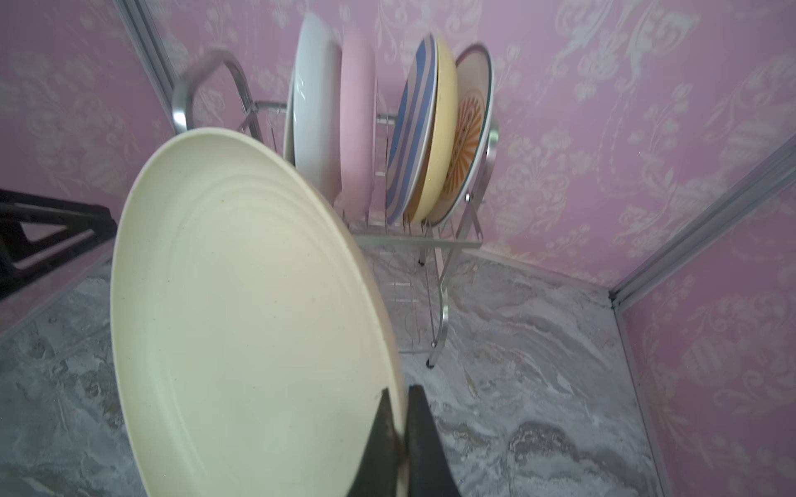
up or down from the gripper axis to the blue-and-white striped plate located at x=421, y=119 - up
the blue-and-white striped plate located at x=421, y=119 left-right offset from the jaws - right by 1.9 centimeters
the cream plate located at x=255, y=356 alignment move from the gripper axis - left by 7.4 centimeters, then down by 2.4 centimeters
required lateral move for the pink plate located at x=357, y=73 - left
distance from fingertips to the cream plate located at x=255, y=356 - 8.7 centimeters
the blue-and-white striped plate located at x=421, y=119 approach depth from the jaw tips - 22.0 centimeters
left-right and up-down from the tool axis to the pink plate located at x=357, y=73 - left by 3.7 centimeters, then up by 10.3 centimeters
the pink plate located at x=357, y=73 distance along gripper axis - 21.3 centimeters
